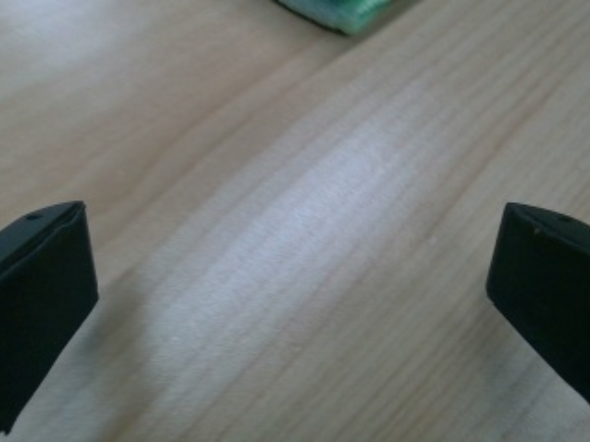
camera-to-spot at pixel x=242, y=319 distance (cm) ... 10.4
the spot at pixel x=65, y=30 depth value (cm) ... 14.6
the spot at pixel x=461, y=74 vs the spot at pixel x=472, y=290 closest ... spot at pixel x=472, y=290
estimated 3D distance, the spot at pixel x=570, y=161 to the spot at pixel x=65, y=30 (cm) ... 18.4
